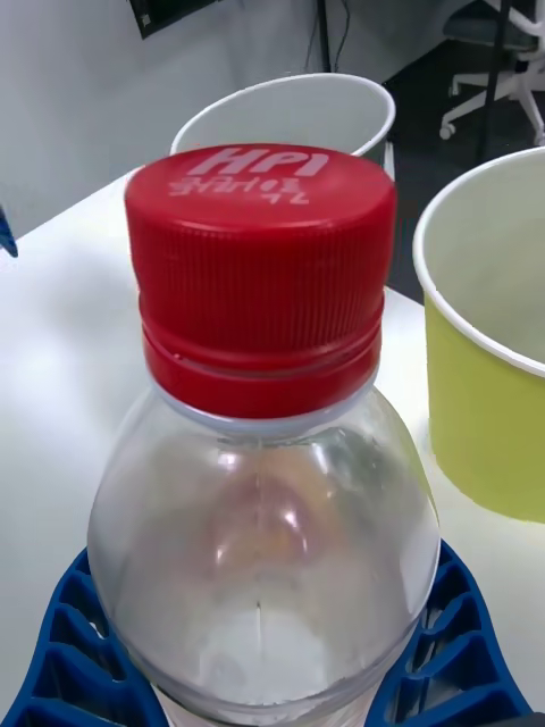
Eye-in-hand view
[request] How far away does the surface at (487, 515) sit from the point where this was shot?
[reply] Roughly 38 cm from the viewpoint.
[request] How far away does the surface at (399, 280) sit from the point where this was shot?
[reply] Roughly 159 cm from the viewpoint.
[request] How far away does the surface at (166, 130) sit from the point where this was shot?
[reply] Roughly 179 cm from the viewpoint.
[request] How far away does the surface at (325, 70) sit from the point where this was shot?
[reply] Roughly 214 cm from the viewpoint.
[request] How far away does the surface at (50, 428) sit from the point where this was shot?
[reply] Roughly 54 cm from the viewpoint.
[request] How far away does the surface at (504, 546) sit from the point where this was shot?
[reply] Roughly 37 cm from the viewpoint.
